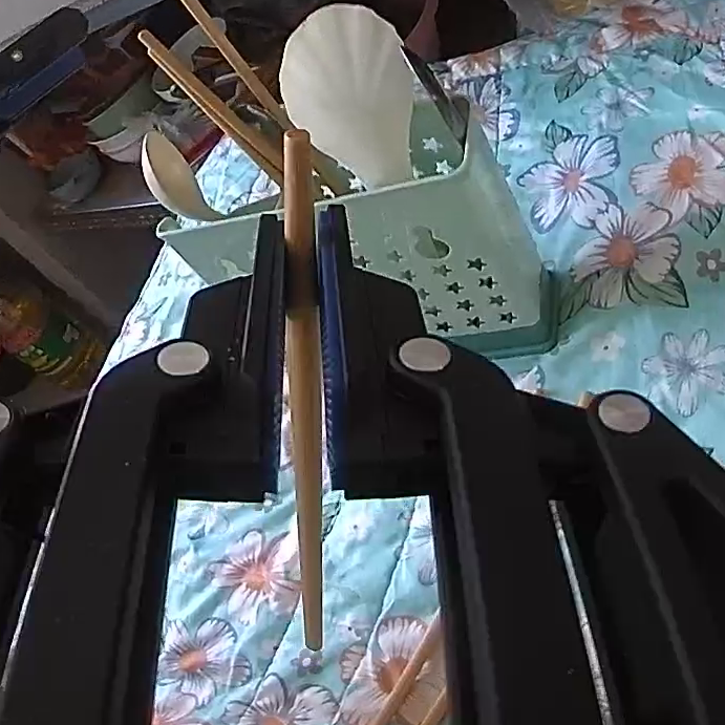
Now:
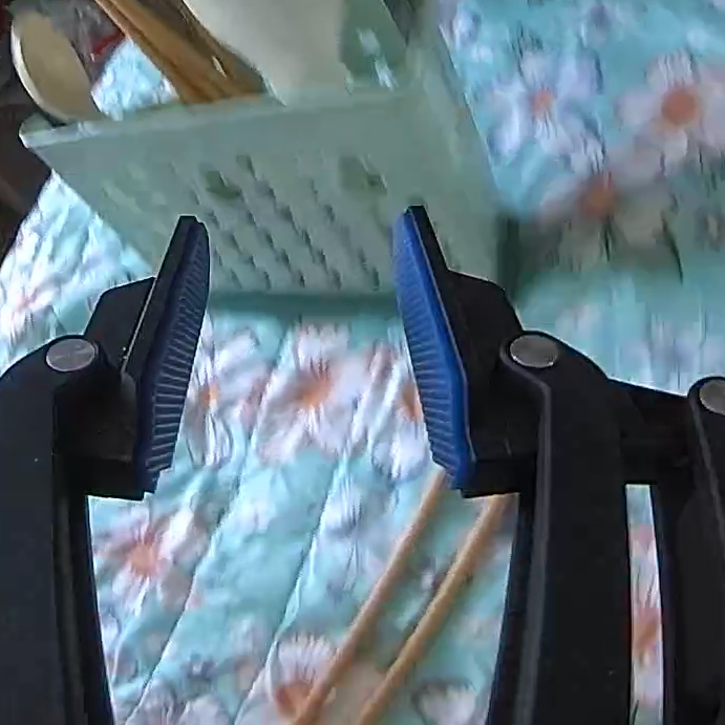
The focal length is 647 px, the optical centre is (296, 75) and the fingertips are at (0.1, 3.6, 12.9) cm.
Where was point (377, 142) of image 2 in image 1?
[441, 215]
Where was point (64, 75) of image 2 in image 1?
[182, 181]
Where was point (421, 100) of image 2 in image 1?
[474, 182]
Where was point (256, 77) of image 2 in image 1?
[346, 176]
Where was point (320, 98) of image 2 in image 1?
[395, 185]
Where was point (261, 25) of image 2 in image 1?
[349, 138]
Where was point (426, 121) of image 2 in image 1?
[479, 198]
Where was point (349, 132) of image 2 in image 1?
[419, 208]
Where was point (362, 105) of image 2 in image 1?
[427, 187]
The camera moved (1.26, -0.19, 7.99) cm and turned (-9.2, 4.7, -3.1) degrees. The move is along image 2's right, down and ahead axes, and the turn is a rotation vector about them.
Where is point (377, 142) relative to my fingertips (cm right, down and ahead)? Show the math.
Match in image 1: (441, 215)
Lens distortion: too large to triangulate
Depth by eye ≈ 20.6 cm
Right of the camera = (x - centre x) · depth / focal length = (377 - 296) · 20.6 / 647 = 2.6 cm
Down from the camera = (y - centre y) · depth / focal length = (142 - 75) · 20.6 / 647 = 2.1 cm
Offset = (right, down, depth) - fingertips = (2.6, 2.1, 20.6) - (0.1, 3.6, 12.9) = (2.5, -1.5, 7.7) cm
Between the fingers? no
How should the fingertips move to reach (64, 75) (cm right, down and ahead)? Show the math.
Match in image 1: (182, 181)
Lens distortion: too large to triangulate
Depth by eye ≈ 30.6 cm
Right of the camera ≈ -11.5 cm
Down from the camera ≈ 0.0 cm
Offset = (right, down, depth) - fingertips = (-11.5, 0.0, 30.6) - (0.1, 3.6, 12.9) = (-11.6, -3.6, 17.7) cm
Between the fingers? no
